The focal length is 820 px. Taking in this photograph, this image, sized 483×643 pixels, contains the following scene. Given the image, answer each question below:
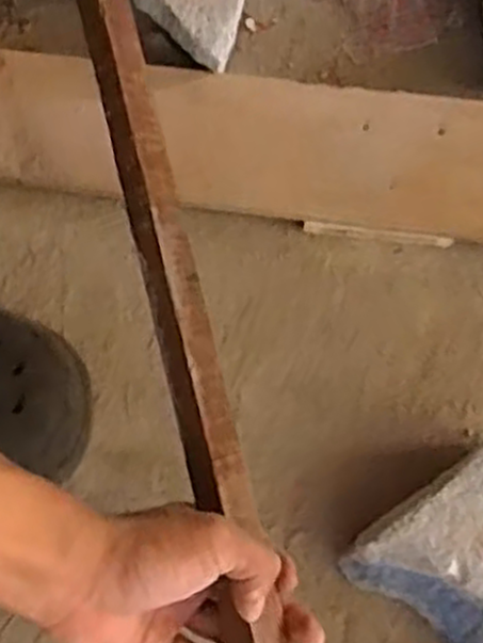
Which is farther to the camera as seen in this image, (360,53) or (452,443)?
(360,53)

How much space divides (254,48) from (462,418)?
0.313 meters

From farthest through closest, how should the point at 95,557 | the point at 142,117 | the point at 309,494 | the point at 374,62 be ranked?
1. the point at 374,62
2. the point at 309,494
3. the point at 142,117
4. the point at 95,557

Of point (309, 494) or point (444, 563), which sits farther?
point (309, 494)

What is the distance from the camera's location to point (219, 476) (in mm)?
434

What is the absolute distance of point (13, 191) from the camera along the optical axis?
581mm

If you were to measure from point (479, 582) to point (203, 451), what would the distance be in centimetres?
17.1

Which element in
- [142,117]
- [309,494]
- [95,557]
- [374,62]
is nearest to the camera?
[95,557]

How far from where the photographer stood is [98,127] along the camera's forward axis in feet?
1.859

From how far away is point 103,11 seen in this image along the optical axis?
0.458 m

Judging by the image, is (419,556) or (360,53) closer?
(419,556)

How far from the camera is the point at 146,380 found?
0.554 metres

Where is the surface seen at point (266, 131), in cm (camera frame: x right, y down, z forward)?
(1.8, -13.7, 58.4)

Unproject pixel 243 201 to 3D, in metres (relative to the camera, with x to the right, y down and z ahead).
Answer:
(0.001, -0.086, 0.581)

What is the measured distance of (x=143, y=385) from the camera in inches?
21.77

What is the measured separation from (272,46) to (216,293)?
0.690ft

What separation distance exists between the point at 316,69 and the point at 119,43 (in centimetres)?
22.3

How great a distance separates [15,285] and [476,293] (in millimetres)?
323

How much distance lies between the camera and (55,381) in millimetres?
475

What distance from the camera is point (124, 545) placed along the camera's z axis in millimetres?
392

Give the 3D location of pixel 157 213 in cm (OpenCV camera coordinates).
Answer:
(-4.6, -5.9, 44.4)

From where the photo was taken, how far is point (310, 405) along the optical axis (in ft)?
1.857

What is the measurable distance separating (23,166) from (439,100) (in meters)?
0.300
